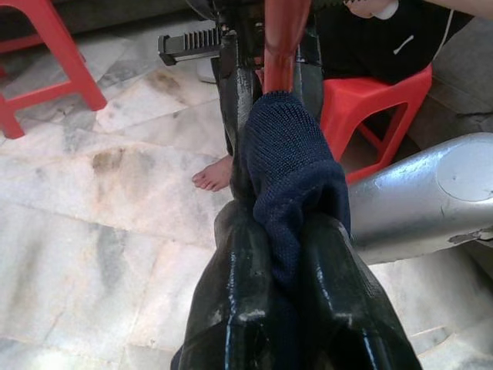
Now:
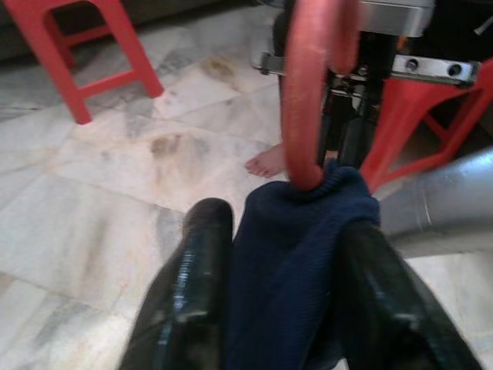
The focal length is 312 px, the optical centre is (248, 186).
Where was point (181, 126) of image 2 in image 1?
[125, 140]
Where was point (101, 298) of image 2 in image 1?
[31, 331]
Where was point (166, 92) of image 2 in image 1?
[108, 105]
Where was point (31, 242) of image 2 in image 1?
out of view
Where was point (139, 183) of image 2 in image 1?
[78, 201]
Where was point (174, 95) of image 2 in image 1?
[118, 108]
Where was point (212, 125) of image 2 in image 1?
[158, 138]
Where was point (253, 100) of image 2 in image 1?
[200, 113]
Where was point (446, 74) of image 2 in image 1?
moved
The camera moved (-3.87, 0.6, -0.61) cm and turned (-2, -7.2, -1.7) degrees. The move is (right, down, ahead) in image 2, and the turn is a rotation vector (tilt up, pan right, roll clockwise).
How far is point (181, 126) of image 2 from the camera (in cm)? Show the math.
Match in image 1: (125, 140)
Lens distortion: small
Corrected for the turn = (125, 140) rotated by (2, 7.2, 1.7) degrees = (169, 128)
Disparity in x = 169 - 181 = -12 px
Pixels from centre = 169 - 248 = -79 px
Depth = (focal length * move right - pixels from centre * move ahead) / disparity = (312 * (-3.87) - (-79) * (-0.61)) / (-12) = (-1207.44 - 48.19) / (-12) = -1255.63 / (-12) = 104.6 cm
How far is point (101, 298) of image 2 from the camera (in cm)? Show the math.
Match in image 1: (31, 331)
Lens distortion: small
Corrected for the turn = (31, 331) rotated by (2, 7.2, 1.7) degrees = (84, 303)
Disparity in x = 84 - 101 = -17 px
Pixels from centre = 84 - 248 = -164 px
Depth = (focal length * move right - pixels from centre * move ahead) / disparity = (312 * (-3.87) - (-164) * (-0.61)) / (-17) = (-1207.44 - 100.04) / (-17) = -1307.48 / (-17) = 76.9 cm
